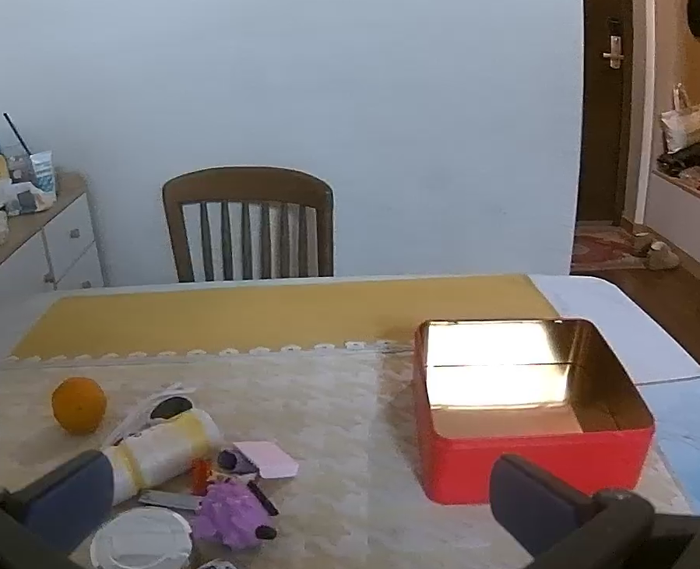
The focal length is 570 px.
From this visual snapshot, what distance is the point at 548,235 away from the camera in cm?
154.0

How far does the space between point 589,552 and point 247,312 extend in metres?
0.67

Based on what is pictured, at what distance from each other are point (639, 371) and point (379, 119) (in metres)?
0.98

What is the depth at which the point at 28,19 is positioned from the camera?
3.900ft

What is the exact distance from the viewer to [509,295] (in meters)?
0.75

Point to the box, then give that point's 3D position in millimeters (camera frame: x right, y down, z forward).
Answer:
(528,407), at (177, 118, 544)

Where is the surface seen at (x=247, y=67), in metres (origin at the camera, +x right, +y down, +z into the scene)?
(-0.237, -0.523, 1.308)

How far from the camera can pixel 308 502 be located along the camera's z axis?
0.43 meters

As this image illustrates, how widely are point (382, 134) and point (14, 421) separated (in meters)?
1.11

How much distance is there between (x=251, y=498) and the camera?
1.235ft

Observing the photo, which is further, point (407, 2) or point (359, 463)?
point (407, 2)

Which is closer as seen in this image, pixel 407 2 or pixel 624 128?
pixel 407 2

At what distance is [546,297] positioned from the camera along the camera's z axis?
74.0 centimetres

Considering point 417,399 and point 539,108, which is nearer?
point 417,399

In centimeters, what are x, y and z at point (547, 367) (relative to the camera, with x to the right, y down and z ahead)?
(20.4, 8.2, 56.9)

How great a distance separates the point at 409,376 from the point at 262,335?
187 millimetres

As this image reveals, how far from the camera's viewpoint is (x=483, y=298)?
738 mm

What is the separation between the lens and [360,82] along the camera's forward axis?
134.4 cm
